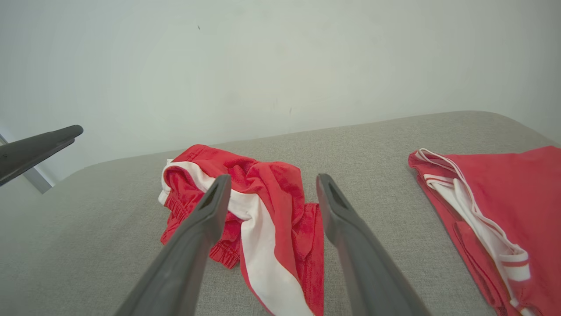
> Could you tell me how far apart the garment at pixel (271,189) and pixel (194,26) really are?
49.2 cm
> Please verify whether the lens is less than 20 cm from pixel (331,35).
no
> Looking at this photo, what's the depth of the garment at pixel (271,189)?
19.6 cm
> checking depth order, pixel (377,206) or pixel (368,56) nearer the camera?
pixel (377,206)
> which is deeper pixel (194,26) or pixel (516,253)
pixel (194,26)
> For this image, determine the depth of pixel (331,80).
52.8 cm
